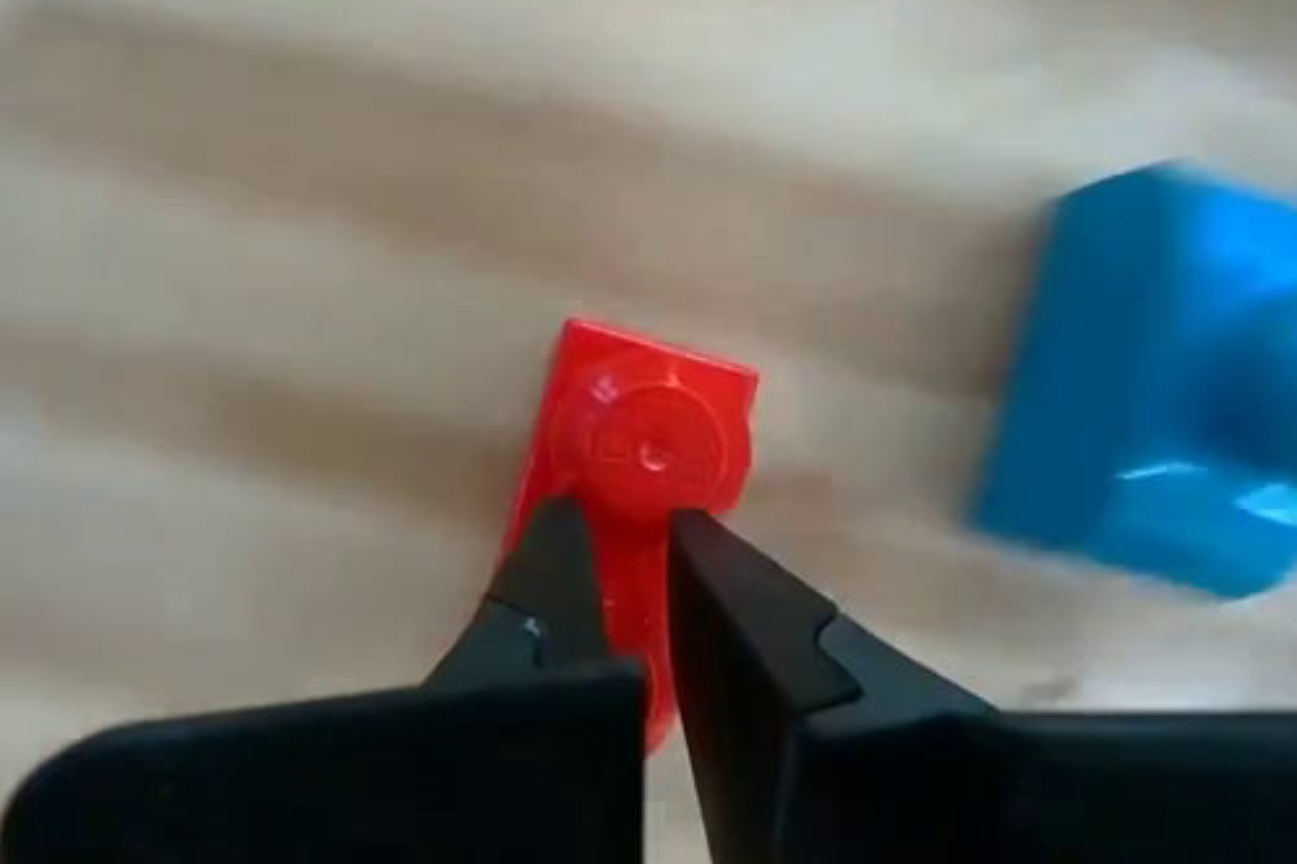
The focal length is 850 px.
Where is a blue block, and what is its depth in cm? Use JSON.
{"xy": [1212, 418], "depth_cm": 11.4}
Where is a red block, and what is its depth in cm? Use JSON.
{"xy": [643, 421], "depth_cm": 11.3}
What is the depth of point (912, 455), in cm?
14.7
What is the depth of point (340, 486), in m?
0.139
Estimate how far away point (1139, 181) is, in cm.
12.9
